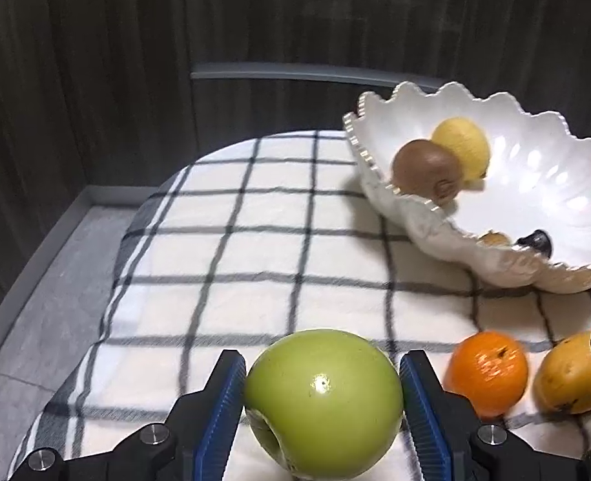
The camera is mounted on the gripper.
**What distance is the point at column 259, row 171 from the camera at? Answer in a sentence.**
Its depth is about 15 inches.

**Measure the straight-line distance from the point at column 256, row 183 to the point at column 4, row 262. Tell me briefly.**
Close to 30 inches.

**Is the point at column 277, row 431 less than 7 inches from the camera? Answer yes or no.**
yes

